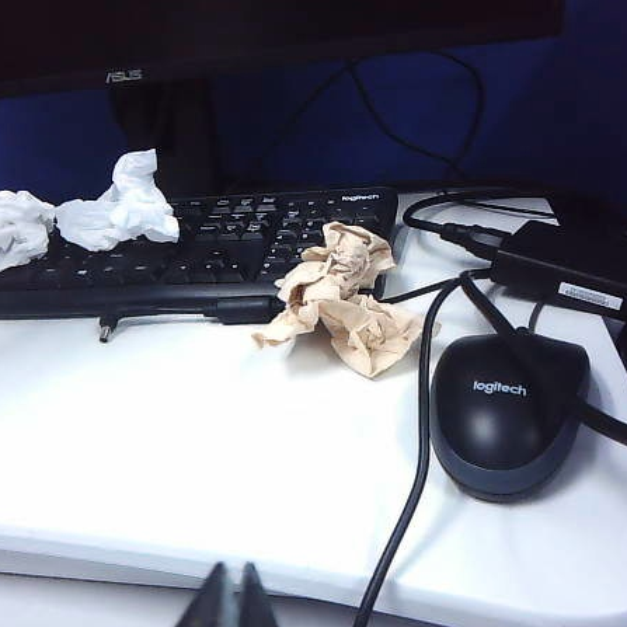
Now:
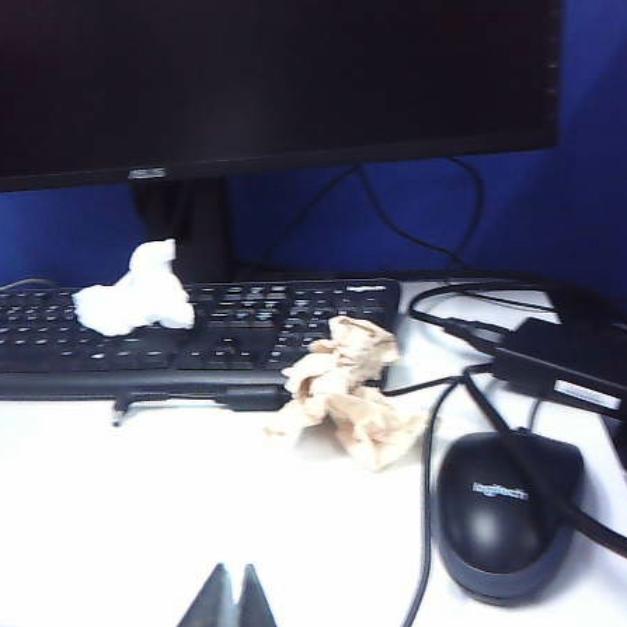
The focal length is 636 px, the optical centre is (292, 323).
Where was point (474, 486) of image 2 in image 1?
[474, 384]
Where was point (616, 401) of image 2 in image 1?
[620, 302]
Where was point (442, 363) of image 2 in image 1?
[440, 271]
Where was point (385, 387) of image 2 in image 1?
[380, 296]
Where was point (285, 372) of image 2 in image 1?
[276, 283]
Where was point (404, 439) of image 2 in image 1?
[401, 346]
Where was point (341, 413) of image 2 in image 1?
[335, 320]
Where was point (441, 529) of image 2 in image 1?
[438, 429]
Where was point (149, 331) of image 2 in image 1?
[134, 246]
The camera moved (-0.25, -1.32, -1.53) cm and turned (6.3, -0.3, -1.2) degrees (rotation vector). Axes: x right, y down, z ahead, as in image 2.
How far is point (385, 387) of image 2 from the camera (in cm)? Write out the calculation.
In image 1: (380, 296)
Lens distortion: small
Corrected for the turn = (380, 296) rotated by (-6.3, 0.3, 1.2) degrees = (383, 368)
Disparity in y = 368 - 387 = -19 px
Pixels from centre = 368 - 323 = 45 px
Depth = (focal length × move down - pixels from centre × move ahead) / disparity = (636 × (-1.32) - 45 × (-1.53)) / (-19) = (-839.52 - (-68.85)) / (-19) = -770.67 / (-19) = 40.6 cm
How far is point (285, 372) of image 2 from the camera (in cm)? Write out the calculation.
In image 1: (276, 283)
Lens distortion: small
Corrected for the turn = (276, 283) rotated by (-6.3, 0.3, 1.2) degrees = (279, 353)
Disparity in y = 353 - 372 = -19 px
Pixels from centre = 353 - 323 = 30 px
Depth = (focal length × move down - pixels from centre × move ahead) / disparity = (636 × (-1.32) - 30 × (-1.53)) / (-19) = (-839.52 - (-45.9)) / (-19) = -793.62 / (-19) = 41.8 cm
